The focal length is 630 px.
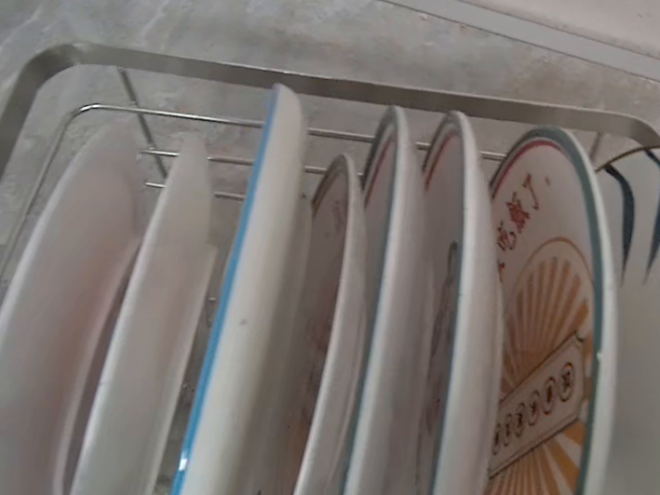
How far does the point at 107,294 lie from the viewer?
222mm

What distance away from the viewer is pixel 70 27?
48.6cm

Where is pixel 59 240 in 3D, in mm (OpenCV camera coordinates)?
(-79, -2, 208)

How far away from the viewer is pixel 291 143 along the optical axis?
18.3cm

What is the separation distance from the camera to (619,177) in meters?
0.242

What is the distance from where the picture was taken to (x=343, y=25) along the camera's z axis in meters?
0.466

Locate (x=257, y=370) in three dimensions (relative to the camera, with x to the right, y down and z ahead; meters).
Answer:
(-0.016, 0.029, 0.160)

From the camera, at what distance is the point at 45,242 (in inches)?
8.00

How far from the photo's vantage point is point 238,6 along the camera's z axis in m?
0.482

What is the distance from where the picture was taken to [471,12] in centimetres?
46.9

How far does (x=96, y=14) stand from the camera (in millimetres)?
490
